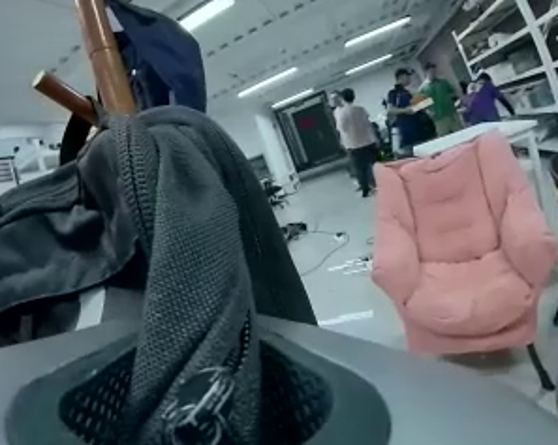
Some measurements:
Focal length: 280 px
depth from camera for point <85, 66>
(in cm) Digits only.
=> 233.9
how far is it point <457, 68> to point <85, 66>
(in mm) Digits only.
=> 6548
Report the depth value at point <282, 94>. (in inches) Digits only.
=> 208.7
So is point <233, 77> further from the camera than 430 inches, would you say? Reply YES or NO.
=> NO
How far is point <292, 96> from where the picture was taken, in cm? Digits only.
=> 529.6
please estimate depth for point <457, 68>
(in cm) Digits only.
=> 503.2
